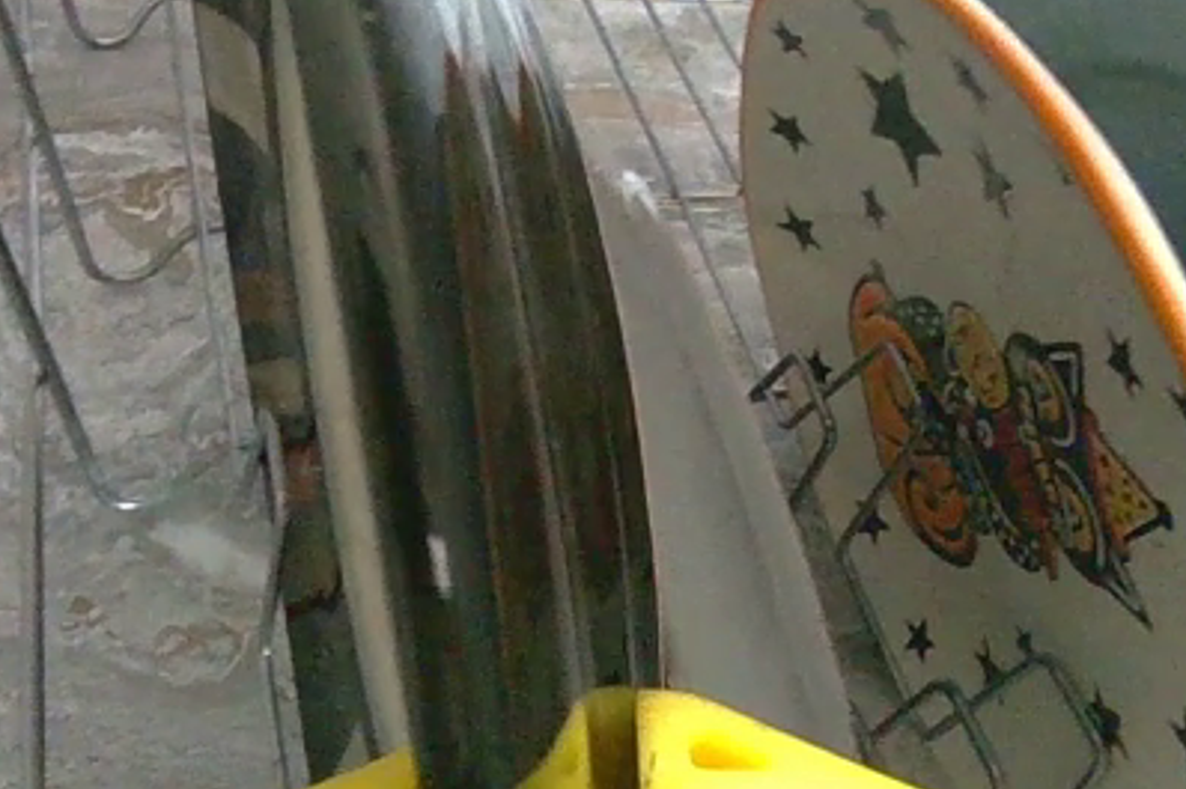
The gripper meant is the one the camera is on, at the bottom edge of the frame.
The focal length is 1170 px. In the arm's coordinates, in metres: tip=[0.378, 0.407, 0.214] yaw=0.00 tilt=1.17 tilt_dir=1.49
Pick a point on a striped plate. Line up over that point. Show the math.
Striped plate: pixel (415, 206)
Going straight down, the gripper lands: below the image
Error right in the image ≈ -0.017 m
Error up in the image ≈ 0.007 m
Image right, in the arm's axes = (cos(yaw), sin(yaw)) = (cos(0.00), sin(0.00)) = (1.000, 0.000)
Image up, in the arm's axes = (-sin(yaw), cos(yaw)) = (0.000, 1.000)
Move = error right * image right + error up * image up = -0.017 * (1.000, 0.000) + 0.007 * (0.000, 1.000) = (-0.017, 0.007) m
Goal = tip + move = (0.378, 0.407) + (-0.017, 0.007) = (0.361, 0.414) m
Length of the move = sqrt((-0.017)^2 + 0.007^2) = 0.018 m
Lined up before moving (within 0.02 m)? 0.018 < 0.02, so yes
